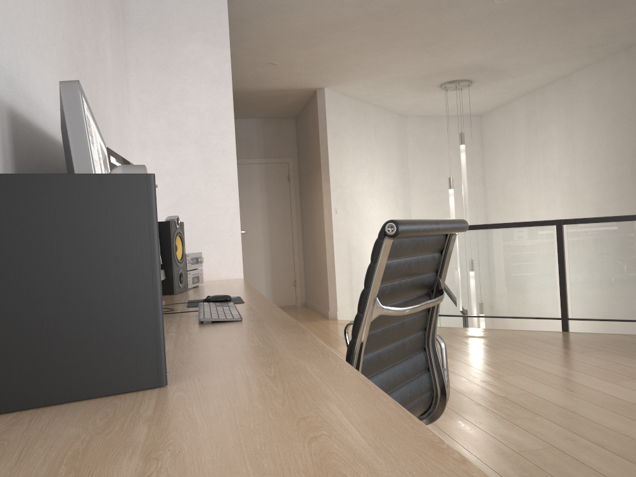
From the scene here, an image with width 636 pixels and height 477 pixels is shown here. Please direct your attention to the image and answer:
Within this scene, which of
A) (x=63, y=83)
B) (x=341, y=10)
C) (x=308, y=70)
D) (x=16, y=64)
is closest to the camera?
(x=63, y=83)

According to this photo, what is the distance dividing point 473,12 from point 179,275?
3.36m

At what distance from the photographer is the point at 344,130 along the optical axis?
687cm

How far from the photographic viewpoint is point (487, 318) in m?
8.65

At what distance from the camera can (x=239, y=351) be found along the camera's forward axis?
3.63 feet

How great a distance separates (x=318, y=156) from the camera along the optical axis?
6.67 metres

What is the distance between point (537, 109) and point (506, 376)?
4695 mm

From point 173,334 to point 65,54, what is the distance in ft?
3.07

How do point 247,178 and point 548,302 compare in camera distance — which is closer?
point 548,302

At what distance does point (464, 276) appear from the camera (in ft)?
18.1

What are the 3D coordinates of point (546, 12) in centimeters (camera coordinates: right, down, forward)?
(187, -185, 461)

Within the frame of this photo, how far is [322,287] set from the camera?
689 centimetres

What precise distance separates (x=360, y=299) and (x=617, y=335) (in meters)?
4.30

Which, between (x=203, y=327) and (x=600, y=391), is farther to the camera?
(x=600, y=391)

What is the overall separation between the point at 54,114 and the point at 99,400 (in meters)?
0.98

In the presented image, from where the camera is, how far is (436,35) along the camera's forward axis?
4.99 m

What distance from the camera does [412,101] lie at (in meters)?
7.47

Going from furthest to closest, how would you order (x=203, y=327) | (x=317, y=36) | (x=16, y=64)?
(x=317, y=36) > (x=203, y=327) > (x=16, y=64)

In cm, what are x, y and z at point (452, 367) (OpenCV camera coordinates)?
(94, 91, 394)

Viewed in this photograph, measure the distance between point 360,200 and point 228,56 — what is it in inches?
157

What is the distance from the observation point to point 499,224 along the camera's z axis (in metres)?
5.29

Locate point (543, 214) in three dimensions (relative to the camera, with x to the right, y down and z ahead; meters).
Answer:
(2.90, -0.31, 7.24)
